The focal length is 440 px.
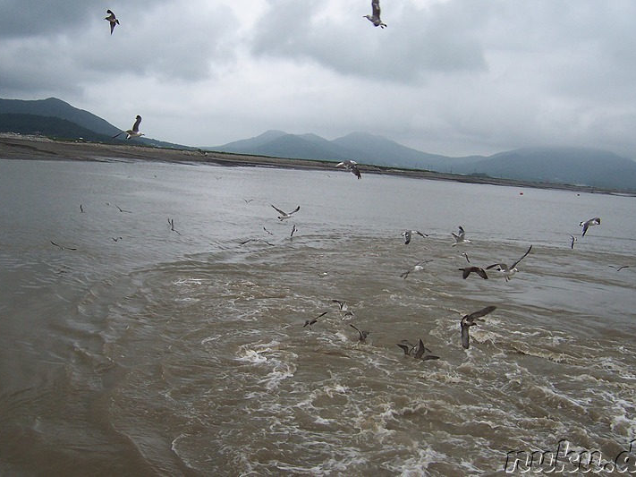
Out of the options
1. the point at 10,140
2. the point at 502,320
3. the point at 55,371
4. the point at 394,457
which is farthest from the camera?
the point at 10,140

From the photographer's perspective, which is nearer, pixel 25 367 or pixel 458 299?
pixel 25 367

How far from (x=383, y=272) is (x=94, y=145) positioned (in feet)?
240

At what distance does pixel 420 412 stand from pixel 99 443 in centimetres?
443

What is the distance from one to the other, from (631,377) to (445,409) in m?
4.34

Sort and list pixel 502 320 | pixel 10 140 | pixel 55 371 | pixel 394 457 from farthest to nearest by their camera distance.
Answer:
pixel 10 140 → pixel 502 320 → pixel 55 371 → pixel 394 457

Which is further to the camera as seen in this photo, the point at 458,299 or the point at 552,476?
the point at 458,299

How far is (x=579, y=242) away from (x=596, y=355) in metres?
19.0

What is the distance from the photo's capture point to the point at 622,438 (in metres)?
6.50

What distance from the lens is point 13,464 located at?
485 cm

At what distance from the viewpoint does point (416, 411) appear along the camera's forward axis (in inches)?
263

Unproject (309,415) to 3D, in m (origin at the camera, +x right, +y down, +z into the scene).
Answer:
(-0.12, 2.56, 6.36)

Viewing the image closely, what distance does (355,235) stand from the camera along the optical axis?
2170 centimetres

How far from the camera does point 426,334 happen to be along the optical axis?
32.2 feet

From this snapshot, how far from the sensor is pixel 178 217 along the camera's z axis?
22305mm

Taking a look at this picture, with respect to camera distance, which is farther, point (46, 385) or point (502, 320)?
point (502, 320)

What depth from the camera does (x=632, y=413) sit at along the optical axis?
23.5 ft

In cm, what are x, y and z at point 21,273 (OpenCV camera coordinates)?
(-744, 88, 1086)

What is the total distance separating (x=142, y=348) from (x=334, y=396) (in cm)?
354

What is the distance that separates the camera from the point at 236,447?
18.2ft

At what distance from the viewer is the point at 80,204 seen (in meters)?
21.8

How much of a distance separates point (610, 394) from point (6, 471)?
898 cm

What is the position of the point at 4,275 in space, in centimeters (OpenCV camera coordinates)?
(-762, 90, 1055)
